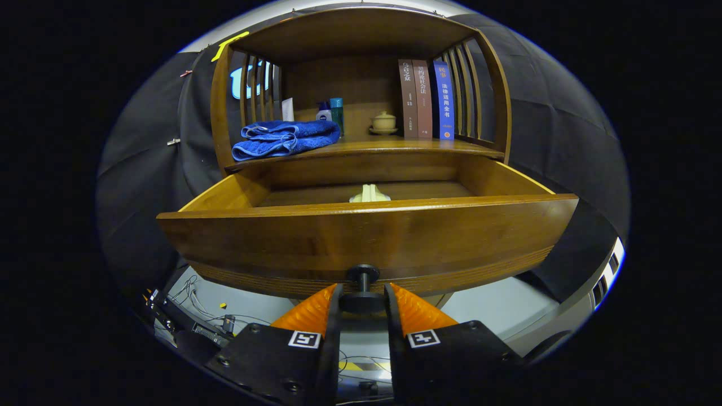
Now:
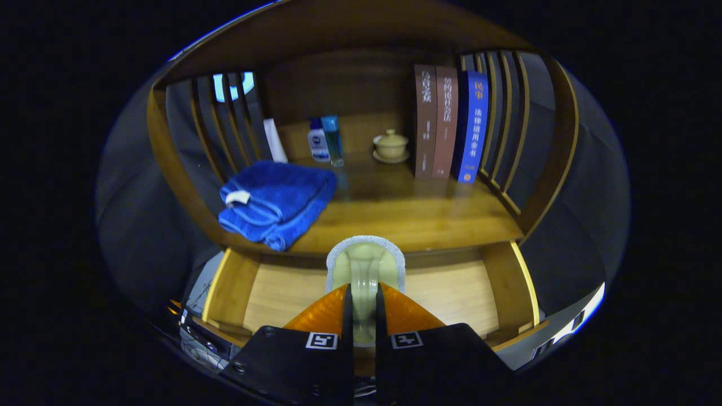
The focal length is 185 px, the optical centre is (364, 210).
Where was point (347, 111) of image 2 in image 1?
[349, 101]
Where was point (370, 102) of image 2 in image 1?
[367, 95]
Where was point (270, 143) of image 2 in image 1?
[284, 116]
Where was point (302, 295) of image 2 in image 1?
hidden
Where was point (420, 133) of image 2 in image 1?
[405, 102]
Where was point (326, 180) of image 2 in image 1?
[333, 128]
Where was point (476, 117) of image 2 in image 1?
[444, 89]
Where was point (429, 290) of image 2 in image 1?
hidden
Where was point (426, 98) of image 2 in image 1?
[407, 78]
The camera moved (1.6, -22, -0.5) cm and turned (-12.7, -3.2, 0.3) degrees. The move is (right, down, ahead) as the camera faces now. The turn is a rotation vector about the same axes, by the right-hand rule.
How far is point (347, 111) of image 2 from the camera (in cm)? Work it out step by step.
Same point in image 1: (349, 101)
Lens distortion: too large to triangulate
Estimated depth ≈ 40.5 cm
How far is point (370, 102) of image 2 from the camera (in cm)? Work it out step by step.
Same point in image 1: (367, 95)
Lens distortion: too large to triangulate
Estimated depth ≈ 38.5 cm
